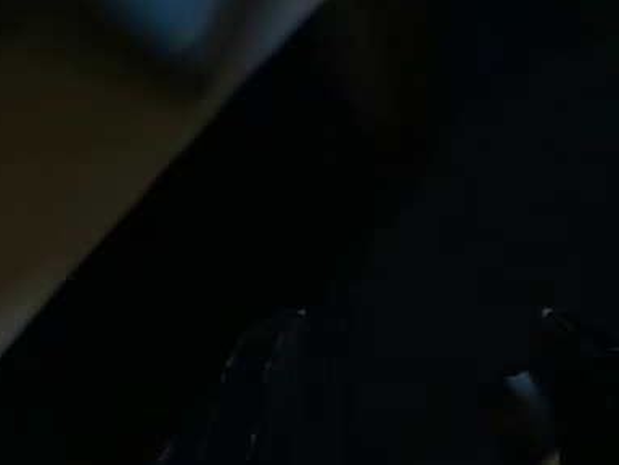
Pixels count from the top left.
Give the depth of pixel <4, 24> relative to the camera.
Around 89.4 centimeters
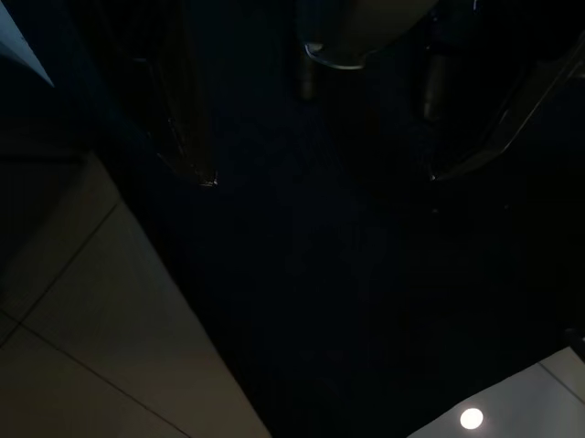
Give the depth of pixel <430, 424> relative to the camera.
Around 79.8 centimeters
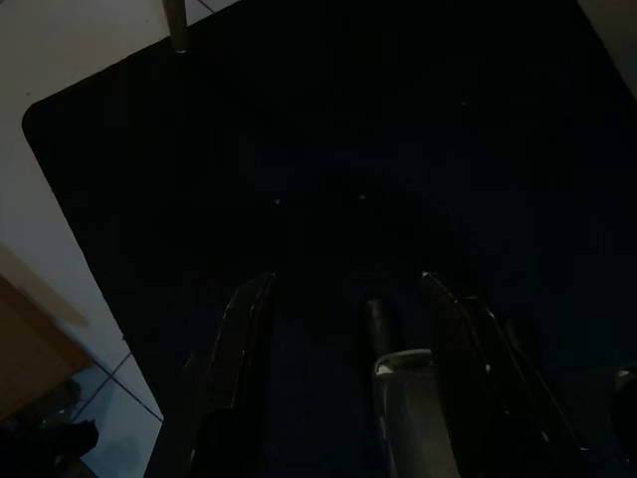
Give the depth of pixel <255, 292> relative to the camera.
Around 9.2 centimeters
